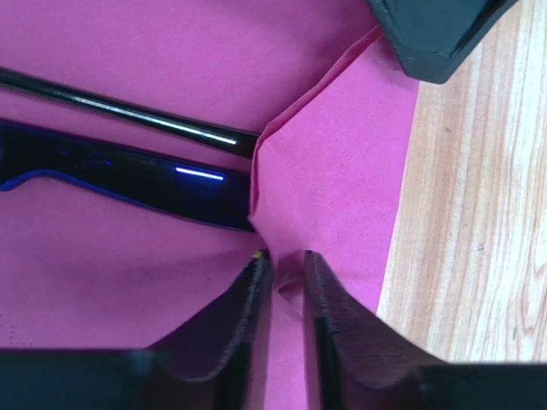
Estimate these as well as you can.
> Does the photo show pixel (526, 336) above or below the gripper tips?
In the photo, pixel (526, 336) is below the gripper tips.
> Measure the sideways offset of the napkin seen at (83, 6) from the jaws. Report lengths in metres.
My estimate is 0.054 metres to the left.
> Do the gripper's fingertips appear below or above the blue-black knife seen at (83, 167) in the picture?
In the picture, the gripper's fingertips are below the blue-black knife seen at (83, 167).
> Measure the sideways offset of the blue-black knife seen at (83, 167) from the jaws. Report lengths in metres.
My estimate is 0.055 metres to the left.
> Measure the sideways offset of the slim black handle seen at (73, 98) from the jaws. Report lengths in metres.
My estimate is 0.057 metres to the left.
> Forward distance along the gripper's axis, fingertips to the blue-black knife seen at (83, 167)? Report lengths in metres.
About 0.011 metres.
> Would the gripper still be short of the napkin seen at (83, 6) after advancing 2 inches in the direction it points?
No.
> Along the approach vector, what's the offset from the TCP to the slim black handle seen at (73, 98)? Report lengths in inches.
Close to 0.9 inches.
